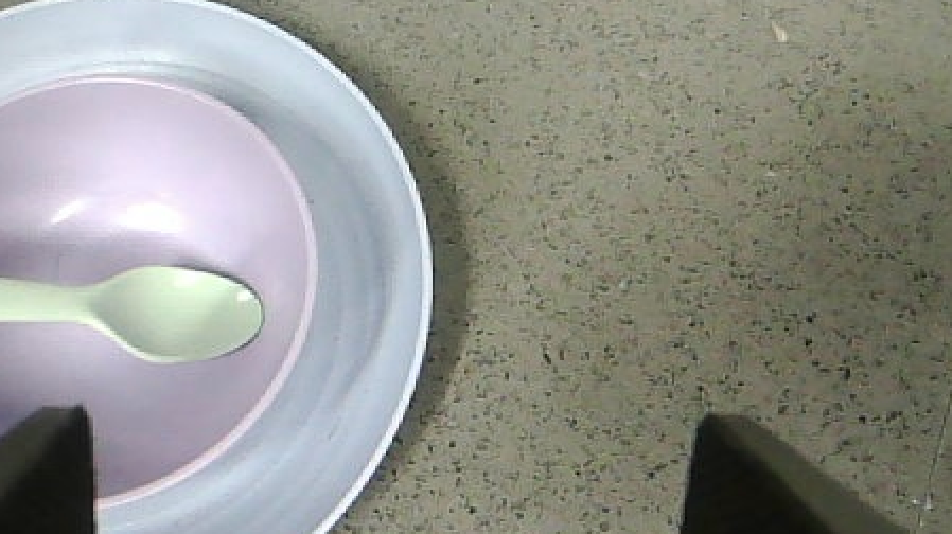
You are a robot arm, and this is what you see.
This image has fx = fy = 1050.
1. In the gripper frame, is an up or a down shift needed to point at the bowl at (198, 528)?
Move the gripper down.
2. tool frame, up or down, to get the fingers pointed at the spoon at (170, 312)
Shift down.
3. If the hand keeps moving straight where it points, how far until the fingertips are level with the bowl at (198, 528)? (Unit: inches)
6in forward.
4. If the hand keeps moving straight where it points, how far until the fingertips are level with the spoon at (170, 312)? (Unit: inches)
8in forward.
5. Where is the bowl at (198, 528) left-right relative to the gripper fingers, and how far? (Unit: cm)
Roughly 6cm to the left.
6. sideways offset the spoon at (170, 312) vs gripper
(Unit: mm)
Roughly 72mm to the left.
